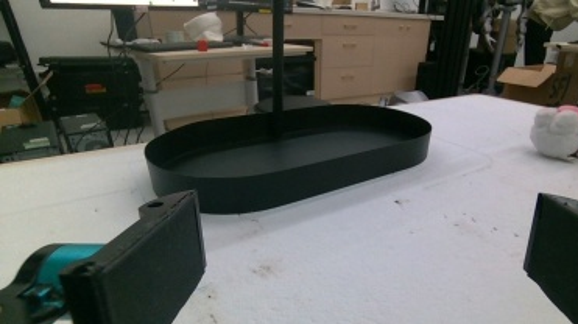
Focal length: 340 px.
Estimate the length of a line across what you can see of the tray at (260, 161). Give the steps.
Actual size ≈ 25.3 cm
Edges: (151, 177), (429, 137)
Apparent size = √((429 − 151)² + (177 − 137)²) = 281 px
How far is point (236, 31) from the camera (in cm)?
201.1
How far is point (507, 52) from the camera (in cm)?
333.0
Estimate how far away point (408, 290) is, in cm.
18.8
